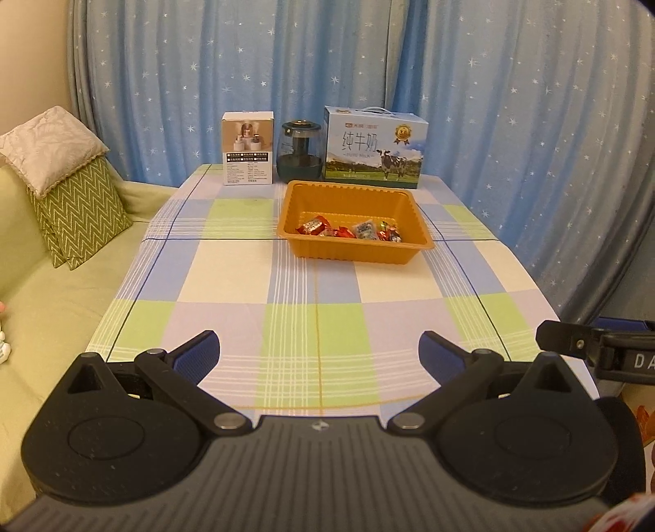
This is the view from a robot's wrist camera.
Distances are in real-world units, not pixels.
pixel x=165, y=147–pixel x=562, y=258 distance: 182.2 centimeters
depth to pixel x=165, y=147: 120.6 centimeters
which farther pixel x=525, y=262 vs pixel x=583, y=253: pixel x=525, y=262
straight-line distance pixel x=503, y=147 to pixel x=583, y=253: 58.0 centimeters
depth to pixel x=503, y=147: 87.4 centimeters
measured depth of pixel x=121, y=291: 44.5 centimeters
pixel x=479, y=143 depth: 89.1 centimeters
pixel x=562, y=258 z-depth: 100.5 centimeters
